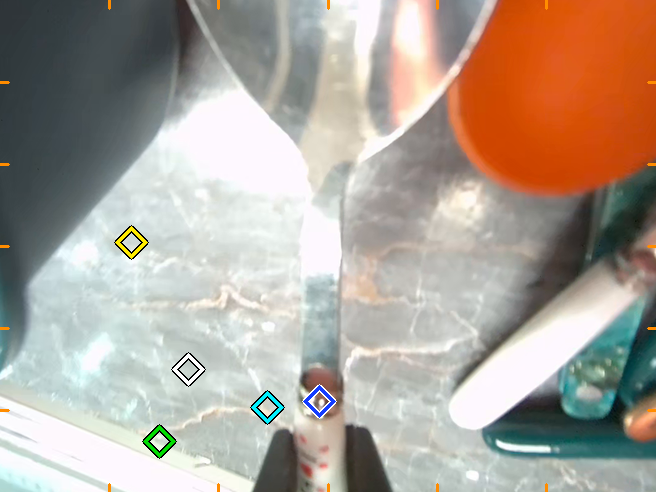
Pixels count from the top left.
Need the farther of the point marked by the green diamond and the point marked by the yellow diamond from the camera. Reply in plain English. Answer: In this photo, of the point marked by the green diamond and the point marked by the yellow diamond, the more distant one is the point marked by the green diamond.
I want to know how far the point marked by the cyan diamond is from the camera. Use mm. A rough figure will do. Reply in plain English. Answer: Relative to the camera, the point marked by the cyan diamond sits at a depth of 177 mm.
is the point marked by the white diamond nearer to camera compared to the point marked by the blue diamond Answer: no
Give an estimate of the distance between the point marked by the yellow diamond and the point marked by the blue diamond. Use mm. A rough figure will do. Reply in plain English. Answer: The Euclidean distance from the point marked by the yellow diamond to the point marked by the blue diamond measures 89 mm.
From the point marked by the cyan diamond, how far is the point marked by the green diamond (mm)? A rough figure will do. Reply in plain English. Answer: From the point marked by the cyan diamond to the point marked by the green diamond it is 83 mm.
